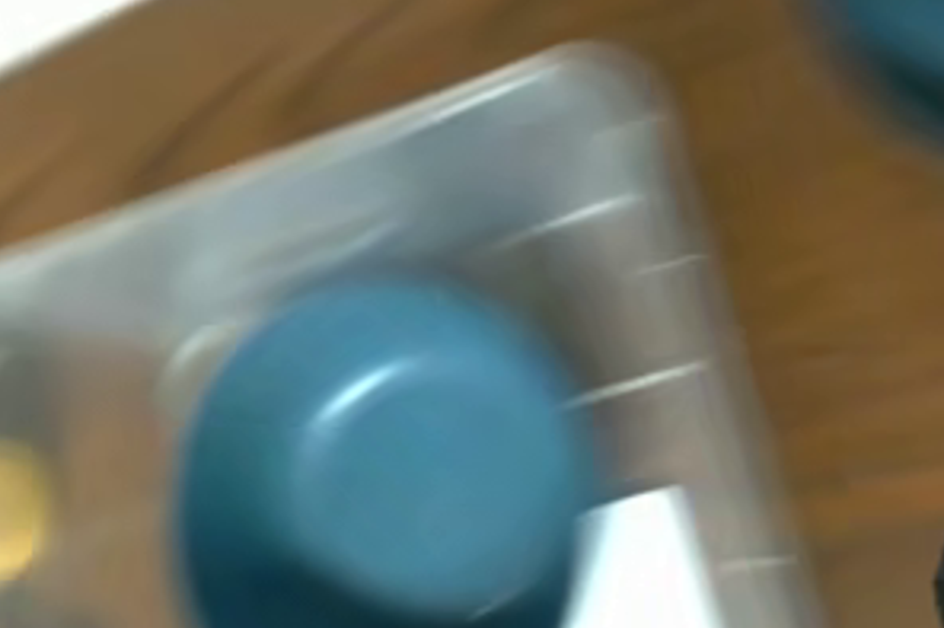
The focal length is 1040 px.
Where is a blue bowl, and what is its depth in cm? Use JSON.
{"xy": [387, 482], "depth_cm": 40.4}
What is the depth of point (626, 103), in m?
0.434
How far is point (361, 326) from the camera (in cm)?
39.3
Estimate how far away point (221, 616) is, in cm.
36.2
